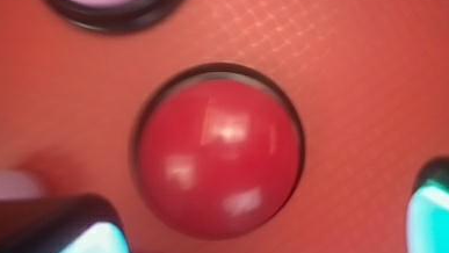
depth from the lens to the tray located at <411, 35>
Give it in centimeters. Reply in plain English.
Seen from the camera, the tray located at <411, 35> lies at a depth of 22.4 cm.
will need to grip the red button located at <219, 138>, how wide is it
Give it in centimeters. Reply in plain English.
The breadth of the red button located at <219, 138> is about 7.6 cm.
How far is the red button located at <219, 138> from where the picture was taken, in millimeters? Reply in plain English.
The red button located at <219, 138> lies at roughly 169 mm from the camera.
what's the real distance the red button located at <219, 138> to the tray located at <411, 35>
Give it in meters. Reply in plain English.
As the crow flies, the red button located at <219, 138> to the tray located at <411, 35> is 0.129 m.
